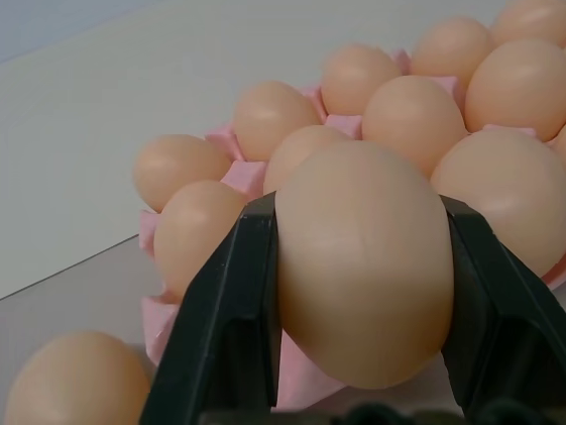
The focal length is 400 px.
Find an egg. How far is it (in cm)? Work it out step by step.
Location: (86, 379)
Endpoints: (16, 378), (146, 378)
Apparent span = 146 - 16 = 130 px
True span: about 3.9 cm
Distance from the camera = focal length * true span / apparent span = 400 * 3.9 / 130 = 12.0 cm
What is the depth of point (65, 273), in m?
0.19
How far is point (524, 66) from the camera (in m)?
0.15
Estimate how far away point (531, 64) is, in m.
0.15
